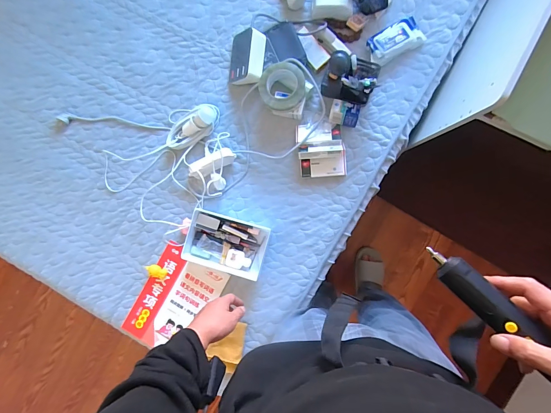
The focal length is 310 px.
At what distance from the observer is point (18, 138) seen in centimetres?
92.4

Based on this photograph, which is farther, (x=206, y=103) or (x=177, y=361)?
(x=206, y=103)

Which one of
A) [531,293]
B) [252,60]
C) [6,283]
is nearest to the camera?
[531,293]

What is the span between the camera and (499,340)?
32.5 cm

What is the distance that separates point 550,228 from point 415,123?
884 millimetres

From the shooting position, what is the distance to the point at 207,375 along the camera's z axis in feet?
1.510

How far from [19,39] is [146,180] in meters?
0.566

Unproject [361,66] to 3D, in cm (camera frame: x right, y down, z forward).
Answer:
(22.9, -37.5, 84.1)

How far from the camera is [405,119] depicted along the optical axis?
2.768 feet

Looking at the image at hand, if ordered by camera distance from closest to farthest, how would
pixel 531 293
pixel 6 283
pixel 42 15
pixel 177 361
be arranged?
pixel 531 293, pixel 177 361, pixel 42 15, pixel 6 283

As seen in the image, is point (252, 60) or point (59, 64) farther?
point (59, 64)

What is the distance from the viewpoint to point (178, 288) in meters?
0.908

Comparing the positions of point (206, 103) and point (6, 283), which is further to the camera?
point (6, 283)

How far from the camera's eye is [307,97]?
883 mm

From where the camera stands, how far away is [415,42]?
838mm

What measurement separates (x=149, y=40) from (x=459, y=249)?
4.236ft

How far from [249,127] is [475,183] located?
1.056m

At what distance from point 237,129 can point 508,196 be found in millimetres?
1177

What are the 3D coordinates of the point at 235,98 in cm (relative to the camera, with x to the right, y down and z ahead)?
(-11.5, -31.2, 90.8)

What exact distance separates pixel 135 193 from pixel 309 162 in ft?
1.697

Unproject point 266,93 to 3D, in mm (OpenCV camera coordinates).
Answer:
(-23, -297, 825)

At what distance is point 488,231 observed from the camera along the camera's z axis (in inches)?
54.54

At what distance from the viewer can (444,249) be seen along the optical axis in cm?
123.2
